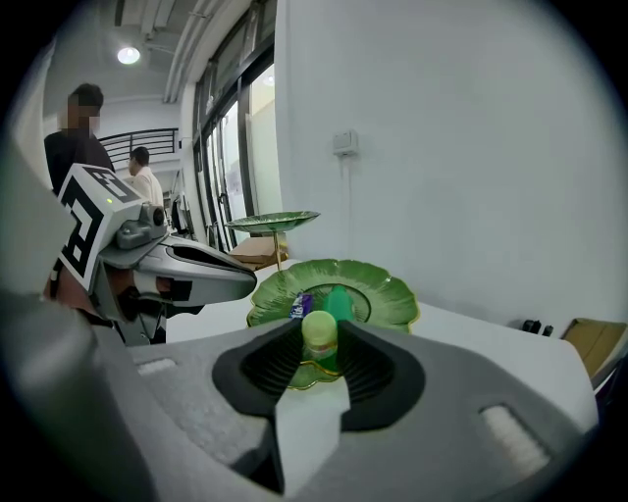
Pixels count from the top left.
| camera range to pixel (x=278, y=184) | 1218 millimetres |
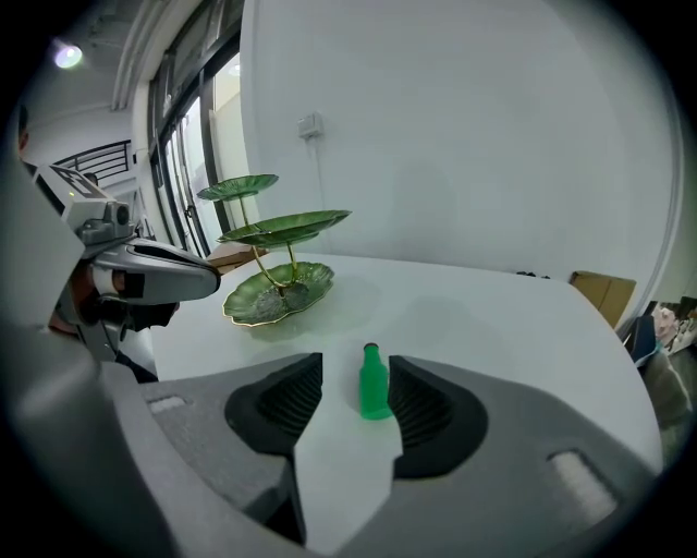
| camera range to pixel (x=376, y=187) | 526 millimetres |
